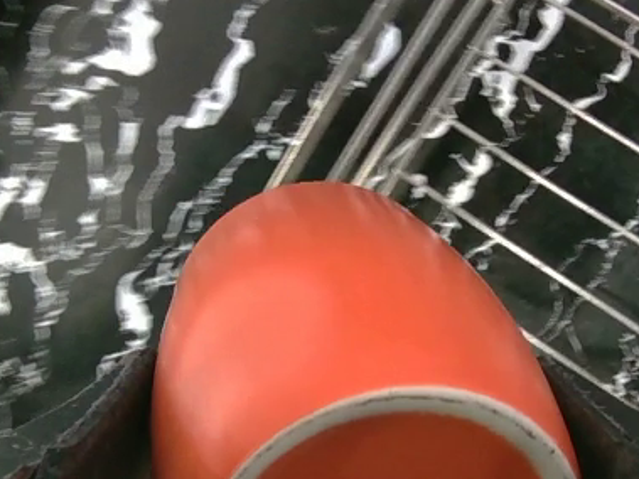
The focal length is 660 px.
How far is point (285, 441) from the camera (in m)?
0.084
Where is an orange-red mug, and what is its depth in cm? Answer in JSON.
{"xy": [366, 471], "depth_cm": 8.8}
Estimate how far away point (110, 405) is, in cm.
11.0
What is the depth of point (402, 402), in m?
0.085
